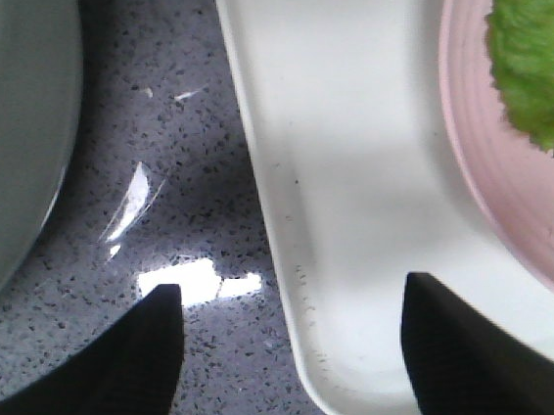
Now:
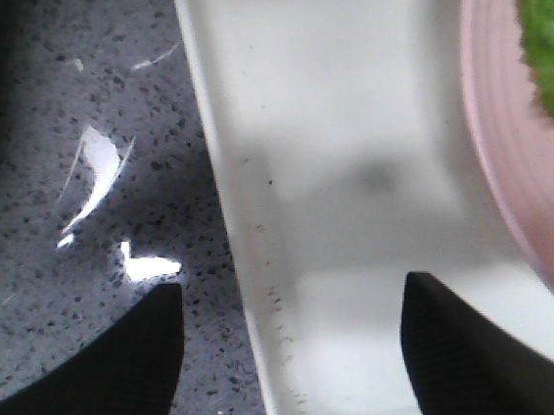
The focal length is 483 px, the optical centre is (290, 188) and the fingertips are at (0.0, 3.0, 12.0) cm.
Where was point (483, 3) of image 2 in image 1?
[459, 42]
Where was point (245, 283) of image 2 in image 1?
[277, 262]
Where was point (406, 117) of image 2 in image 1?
[403, 130]
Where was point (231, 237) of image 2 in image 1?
[267, 225]
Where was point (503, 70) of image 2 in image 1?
[477, 94]
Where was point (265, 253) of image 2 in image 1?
[293, 238]
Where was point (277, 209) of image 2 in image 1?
[302, 203]
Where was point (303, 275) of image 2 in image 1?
[323, 255]
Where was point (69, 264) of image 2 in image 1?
[138, 248]
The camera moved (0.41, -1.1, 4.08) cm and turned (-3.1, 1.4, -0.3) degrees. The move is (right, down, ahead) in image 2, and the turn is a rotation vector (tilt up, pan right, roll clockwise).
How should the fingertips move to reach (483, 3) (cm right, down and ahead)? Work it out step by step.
In image 1: (459, 42)
Lens distortion: small
Without the rotation = (459, 42) rotated by (3.1, -1.4, 0.3) degrees = (450, 15)
Shift in x = 450 - 483 = -33 px
Pixels from centre = 450 - 290 = 160 px
Depth = (focal length × move right - pixels from centre × move ahead) / shift = (483 × 0.41 - 160 × 4.08) / (-33) = (198.03 - 652.8) / (-33) = -454.77 / (-33) = 13.8 cm
Right of the camera = (x - centre x) × depth / focal length = (483 - 290) × 13.8 / 483 = 5.5 cm
Down from the camera = (y - centre y) × depth / focal length = (3 - 188) × 13.8 / 483 = -5.3 cm
From the fingertips = (right, down, depth) - fingertips = (5.5, -5.3, 13.8) - (0.0, 3.0, 12.0) = (5.5, -8.3, 1.8) cm
Between the fingers? no
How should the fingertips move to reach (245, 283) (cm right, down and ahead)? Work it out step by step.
In image 1: (277, 262)
Lens distortion: small
Without the rotation = (277, 262) rotated by (3.1, -1.4, 0.3) degrees = (265, 235)
Shift in y = 235 - 283 = -48 px
Pixels from centre = 235 - 188 = 47 px
Depth = (focal length × move down - pixels from centre × move ahead) / shift = (483 × (-1.1) - 47 × 4.08) / (-48) = (-531.3 - 191.76) / (-48) = -723.06 / (-48) = 15.1 cm
Right of the camera = (x - centre x) × depth / focal length = (245 - 290) × 15.1 / 483 = -1.4 cm
Down from the camera = (y - centre y) × depth / focal length = (283 - 188) × 15.1 / 483 = 3.0 cm
From the fingertips = (right, down, depth) - fingertips = (-1.4, 3.0, 15.1) - (0.0, 3.0, 12.0) = (-1.4, 0.0, 3.1) cm
Between the fingers? no
